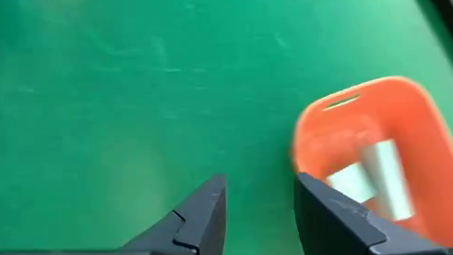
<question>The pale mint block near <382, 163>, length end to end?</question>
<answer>roughly 6.0 cm</answer>
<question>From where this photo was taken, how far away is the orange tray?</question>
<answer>roughly 23.9 cm</answer>
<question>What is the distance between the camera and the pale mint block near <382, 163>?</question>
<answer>roughly 23.5 cm</answer>
